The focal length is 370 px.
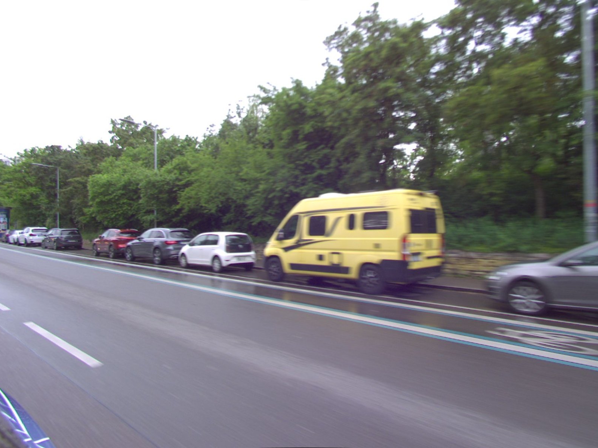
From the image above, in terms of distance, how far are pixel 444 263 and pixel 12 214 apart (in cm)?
6472

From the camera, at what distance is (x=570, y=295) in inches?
248

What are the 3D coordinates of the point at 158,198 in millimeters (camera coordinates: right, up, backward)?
(-8625, 1535, -23139)

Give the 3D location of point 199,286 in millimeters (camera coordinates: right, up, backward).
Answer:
(-3828, -2332, -14440)

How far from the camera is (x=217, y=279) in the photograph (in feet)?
40.0

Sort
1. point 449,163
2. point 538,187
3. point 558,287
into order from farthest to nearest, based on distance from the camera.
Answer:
point 449,163 > point 538,187 > point 558,287

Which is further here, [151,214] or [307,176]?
[151,214]

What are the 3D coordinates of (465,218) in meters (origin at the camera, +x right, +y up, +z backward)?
(6.18, 0.18, -13.67)

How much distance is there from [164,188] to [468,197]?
16106 mm

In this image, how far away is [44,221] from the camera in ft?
159

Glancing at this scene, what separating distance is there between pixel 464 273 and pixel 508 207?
3072mm

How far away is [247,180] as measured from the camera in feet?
64.2

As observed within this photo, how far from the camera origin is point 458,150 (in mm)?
18494

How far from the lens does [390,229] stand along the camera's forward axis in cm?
850

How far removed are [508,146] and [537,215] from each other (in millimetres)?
2467

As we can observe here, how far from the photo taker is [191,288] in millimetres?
14804

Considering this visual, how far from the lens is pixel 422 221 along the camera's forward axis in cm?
894

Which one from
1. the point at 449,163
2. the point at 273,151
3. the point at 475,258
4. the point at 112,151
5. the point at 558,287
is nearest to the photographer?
the point at 558,287

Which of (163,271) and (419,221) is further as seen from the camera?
(163,271)

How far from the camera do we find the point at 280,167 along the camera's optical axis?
1592cm

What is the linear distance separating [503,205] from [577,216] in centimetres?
264

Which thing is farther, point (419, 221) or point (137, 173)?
point (137, 173)

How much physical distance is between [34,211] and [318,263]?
170 ft
